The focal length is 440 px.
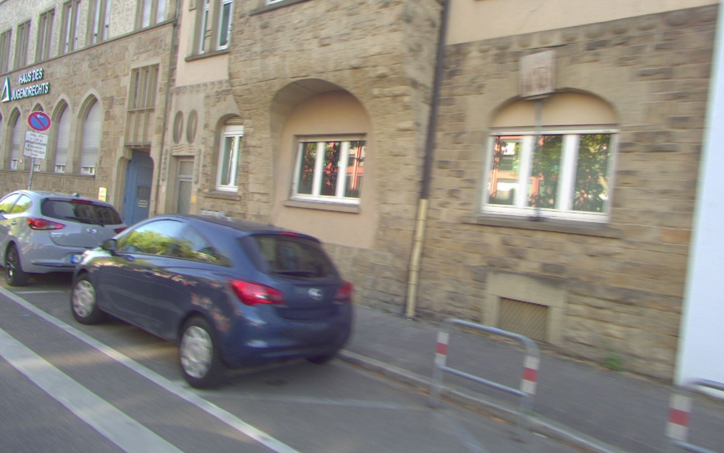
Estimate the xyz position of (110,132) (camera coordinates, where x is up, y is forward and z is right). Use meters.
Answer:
(3.05, 15.65, -8.49)

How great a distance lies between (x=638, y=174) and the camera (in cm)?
580

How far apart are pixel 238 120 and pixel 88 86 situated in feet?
29.4

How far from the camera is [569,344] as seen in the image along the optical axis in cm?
611

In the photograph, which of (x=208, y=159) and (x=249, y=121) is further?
(x=208, y=159)

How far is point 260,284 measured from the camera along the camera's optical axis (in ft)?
12.9

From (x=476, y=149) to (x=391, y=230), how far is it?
1993 mm

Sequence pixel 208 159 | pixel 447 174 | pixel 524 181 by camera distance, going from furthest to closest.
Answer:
pixel 208 159
pixel 447 174
pixel 524 181

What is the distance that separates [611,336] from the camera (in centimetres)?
580

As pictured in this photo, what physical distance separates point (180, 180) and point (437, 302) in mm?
9088

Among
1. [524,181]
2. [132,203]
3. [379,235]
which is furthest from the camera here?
[132,203]

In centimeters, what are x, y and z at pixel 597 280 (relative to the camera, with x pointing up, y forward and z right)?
(-72, 600, 328)

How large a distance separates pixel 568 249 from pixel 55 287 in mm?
8031

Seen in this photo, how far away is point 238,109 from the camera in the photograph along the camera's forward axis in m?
10.0

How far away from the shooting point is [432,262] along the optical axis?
7.59 meters

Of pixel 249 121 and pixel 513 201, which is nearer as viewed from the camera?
pixel 513 201

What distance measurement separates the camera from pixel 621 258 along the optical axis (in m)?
5.85

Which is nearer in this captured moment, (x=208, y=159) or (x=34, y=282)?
(x=34, y=282)

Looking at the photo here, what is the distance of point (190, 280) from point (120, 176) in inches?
515

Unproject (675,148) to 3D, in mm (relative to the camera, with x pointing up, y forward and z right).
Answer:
(968, 5539, 4045)

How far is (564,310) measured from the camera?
6205 mm

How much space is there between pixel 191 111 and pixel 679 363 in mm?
12352

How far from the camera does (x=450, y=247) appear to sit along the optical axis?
741 cm
